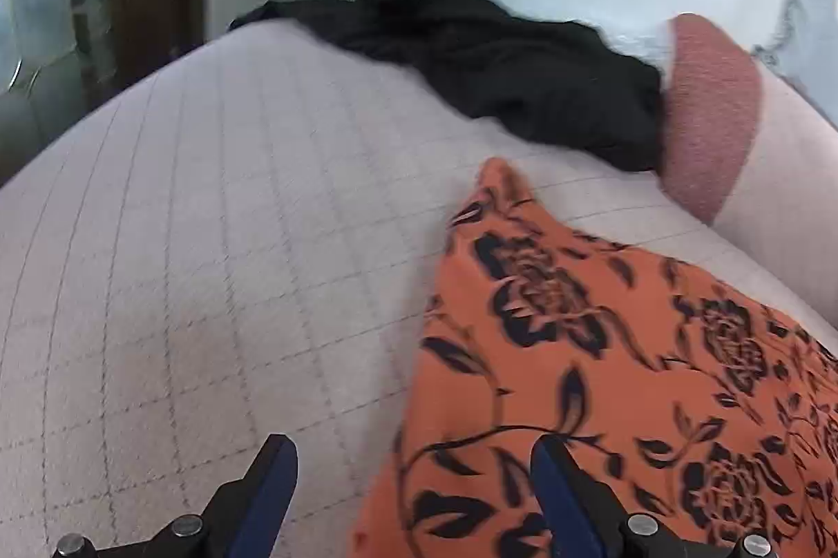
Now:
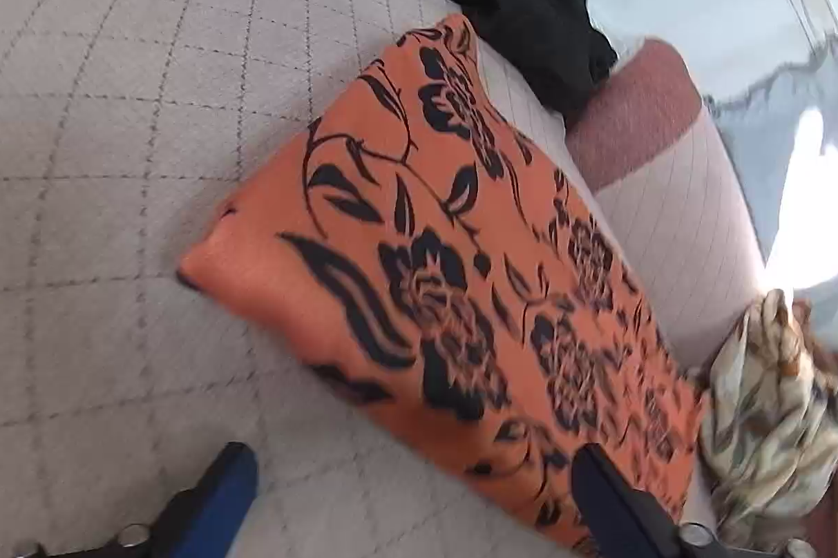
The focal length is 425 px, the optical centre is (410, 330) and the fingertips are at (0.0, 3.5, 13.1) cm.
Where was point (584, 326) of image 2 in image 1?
[739, 433]
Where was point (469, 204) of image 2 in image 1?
[582, 413]
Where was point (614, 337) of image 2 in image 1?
[776, 402]
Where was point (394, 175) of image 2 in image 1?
[491, 450]
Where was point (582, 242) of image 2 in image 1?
[715, 323]
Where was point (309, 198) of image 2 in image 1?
[415, 540]
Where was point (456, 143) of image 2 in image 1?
[547, 350]
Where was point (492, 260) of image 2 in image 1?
[623, 452]
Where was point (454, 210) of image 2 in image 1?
[568, 431]
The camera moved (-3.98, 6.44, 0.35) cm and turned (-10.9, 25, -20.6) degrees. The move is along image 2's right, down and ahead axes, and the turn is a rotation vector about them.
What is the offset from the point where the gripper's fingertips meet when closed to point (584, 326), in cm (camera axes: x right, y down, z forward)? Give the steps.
In image 1: (739, 433)
Lens distortion: too large to triangulate
Estimated depth ≈ 25.0 cm
Right of the camera ≈ 10.9 cm
Down from the camera ≈ -0.2 cm
Offset = (right, down, depth) - fingertips = (10.9, -0.2, 25.0) - (0.0, 3.5, 13.1) = (10.9, -3.7, 11.9) cm
If I closed now, would that point be between the fingertips? no
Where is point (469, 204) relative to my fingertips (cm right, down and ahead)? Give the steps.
In image 1: (582, 413)
Lens distortion: too large to triangulate
Estimated depth ≈ 17.8 cm
Right of the camera ≈ 2.6 cm
Down from the camera ≈ -5.5 cm
Offset = (right, down, depth) - fingertips = (2.6, -5.5, 17.8) - (0.0, 3.5, 13.1) = (2.6, -9.0, 4.7) cm
If I closed now, would that point be between the fingertips? no
